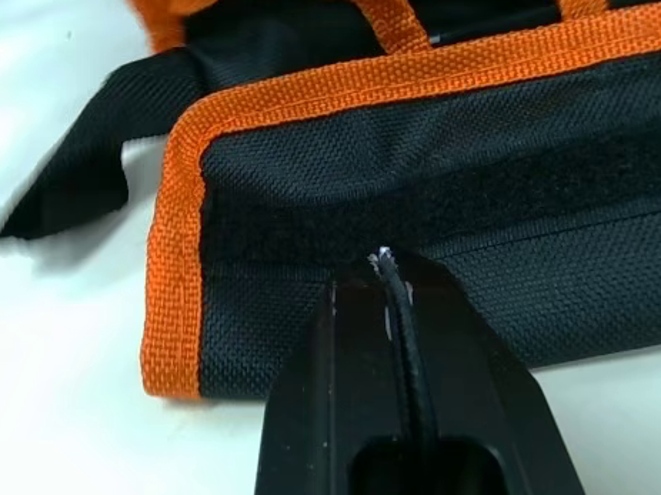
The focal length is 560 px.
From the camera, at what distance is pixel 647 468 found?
0.288ft

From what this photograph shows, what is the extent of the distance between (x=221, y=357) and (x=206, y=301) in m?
0.01

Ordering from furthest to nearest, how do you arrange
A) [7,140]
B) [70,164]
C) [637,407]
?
1. [7,140]
2. [70,164]
3. [637,407]

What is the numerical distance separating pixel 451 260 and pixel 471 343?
0.03 meters

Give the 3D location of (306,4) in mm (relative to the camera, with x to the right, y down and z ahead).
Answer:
(-6, -55, 126)

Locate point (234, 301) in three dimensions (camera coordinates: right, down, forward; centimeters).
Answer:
(-1.7, 1.0, 10.2)

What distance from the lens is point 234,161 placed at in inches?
4.32

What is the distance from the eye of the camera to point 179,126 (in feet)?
0.37

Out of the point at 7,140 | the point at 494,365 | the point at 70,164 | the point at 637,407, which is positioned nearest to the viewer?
the point at 494,365

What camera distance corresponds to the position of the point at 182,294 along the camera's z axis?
0.10m

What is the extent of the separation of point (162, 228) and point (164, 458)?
0.135ft

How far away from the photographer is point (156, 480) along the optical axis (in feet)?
0.32

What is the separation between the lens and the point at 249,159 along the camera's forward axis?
0.359ft

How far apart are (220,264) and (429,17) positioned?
7.3cm

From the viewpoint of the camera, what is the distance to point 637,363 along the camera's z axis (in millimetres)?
95

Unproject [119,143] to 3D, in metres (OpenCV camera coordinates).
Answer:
(-0.048, -0.023, 0.126)

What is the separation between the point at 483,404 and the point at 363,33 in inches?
3.64

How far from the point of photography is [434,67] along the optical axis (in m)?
0.11

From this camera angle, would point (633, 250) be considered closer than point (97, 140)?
Yes

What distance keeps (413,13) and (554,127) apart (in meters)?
0.04

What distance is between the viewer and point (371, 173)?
0.355 feet

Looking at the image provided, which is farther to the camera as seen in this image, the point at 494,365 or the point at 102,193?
the point at 102,193

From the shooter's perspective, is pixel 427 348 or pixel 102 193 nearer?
pixel 427 348
